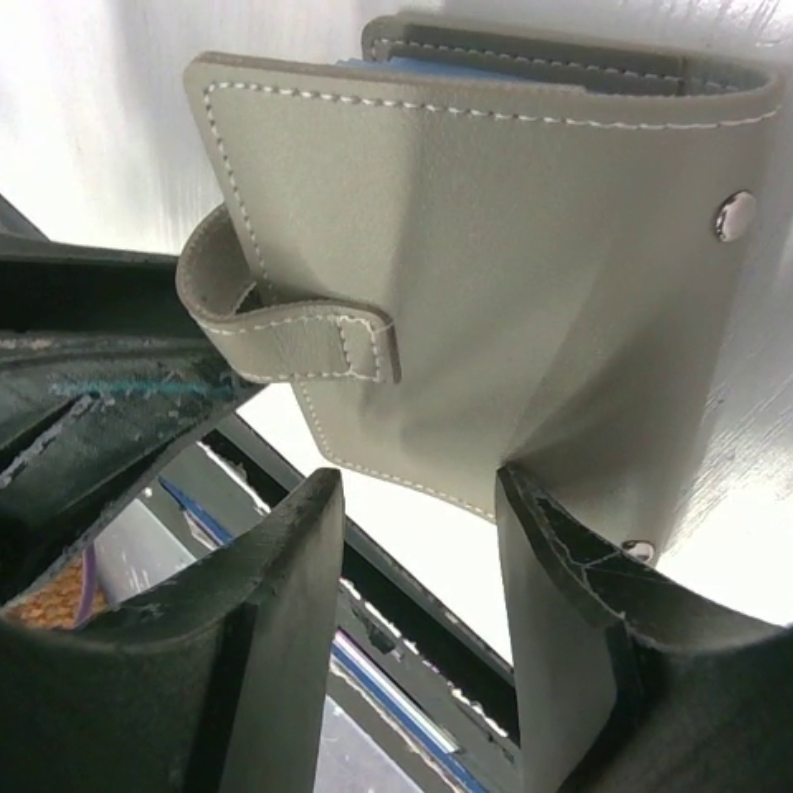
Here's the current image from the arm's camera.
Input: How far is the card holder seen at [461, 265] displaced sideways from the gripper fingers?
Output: It comes to 7 millimetres to the right.
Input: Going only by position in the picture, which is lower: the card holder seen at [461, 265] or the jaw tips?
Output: In the picture, the jaw tips appear lower than the card holder seen at [461, 265].
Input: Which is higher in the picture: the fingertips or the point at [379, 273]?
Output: The point at [379, 273] is higher in the picture.
